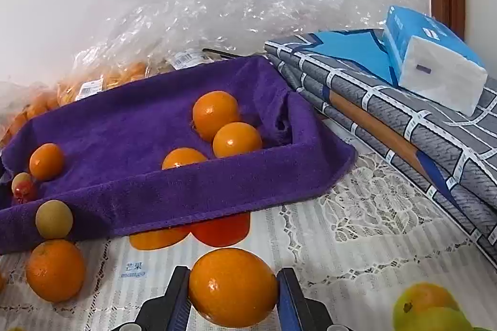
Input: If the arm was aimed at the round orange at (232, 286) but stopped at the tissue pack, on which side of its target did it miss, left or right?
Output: right
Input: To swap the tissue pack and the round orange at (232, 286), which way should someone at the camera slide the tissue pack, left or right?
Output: left
